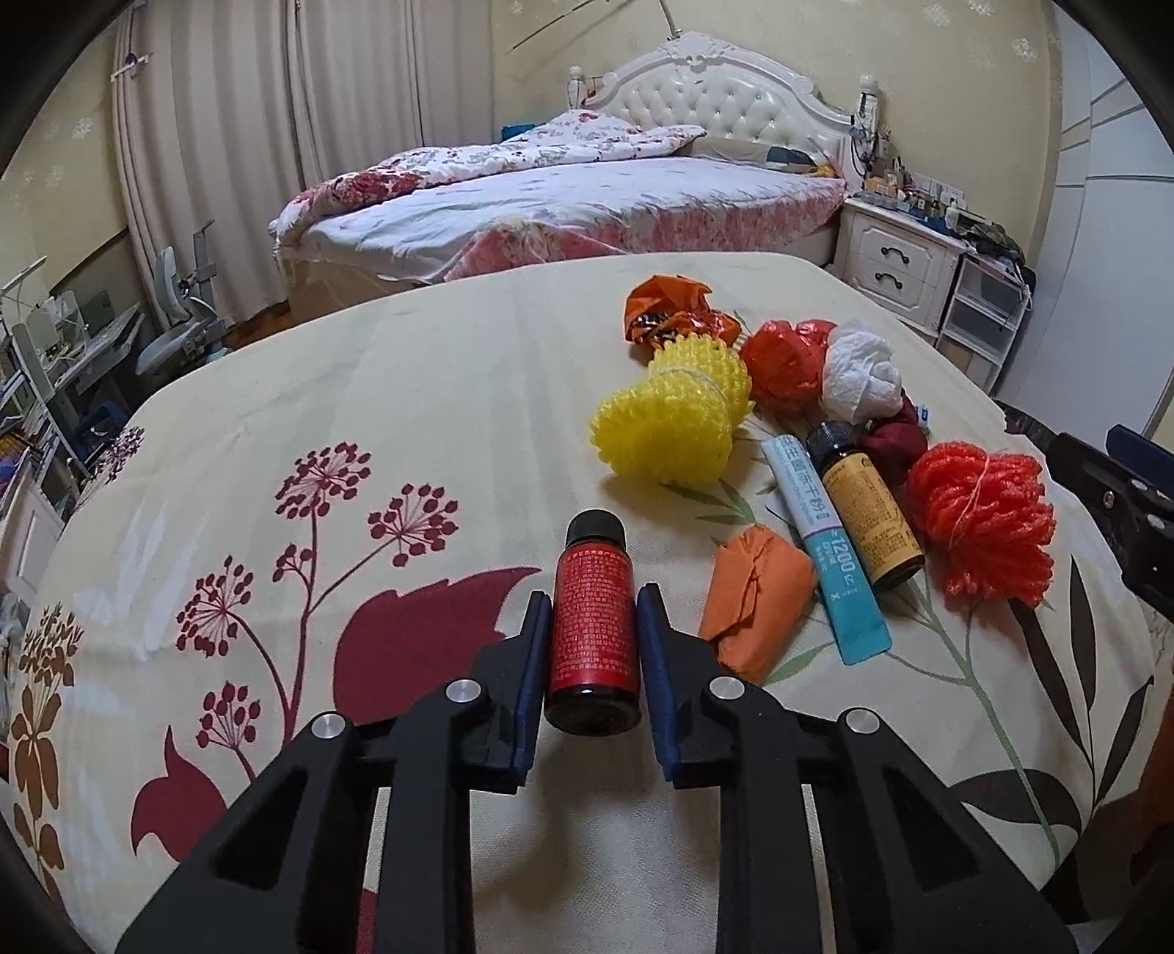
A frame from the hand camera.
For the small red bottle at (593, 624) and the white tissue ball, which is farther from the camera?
The white tissue ball

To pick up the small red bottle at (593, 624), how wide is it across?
Around 0.8 inches

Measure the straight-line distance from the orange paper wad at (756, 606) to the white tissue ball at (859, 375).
Around 4.6 inches

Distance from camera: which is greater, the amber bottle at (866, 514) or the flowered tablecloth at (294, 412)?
The flowered tablecloth

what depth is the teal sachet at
Around 5.8 inches

